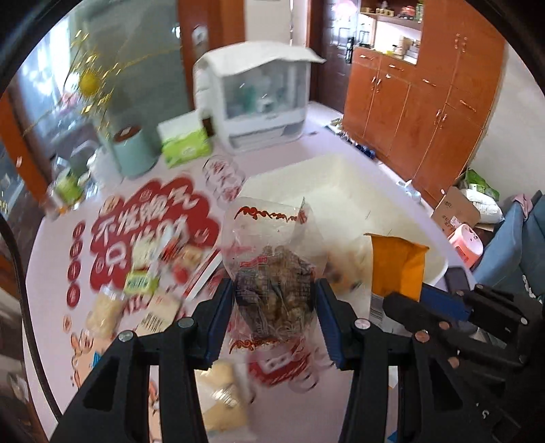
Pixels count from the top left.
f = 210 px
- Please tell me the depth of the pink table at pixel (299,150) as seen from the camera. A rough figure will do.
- 57 centimeters
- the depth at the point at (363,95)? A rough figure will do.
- 158 centimeters
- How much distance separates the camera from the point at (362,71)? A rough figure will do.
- 143 centimeters
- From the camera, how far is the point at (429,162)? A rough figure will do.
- 132 centimeters
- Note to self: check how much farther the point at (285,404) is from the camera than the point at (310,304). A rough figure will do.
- 11 centimeters
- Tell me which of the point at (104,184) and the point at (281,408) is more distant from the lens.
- the point at (104,184)
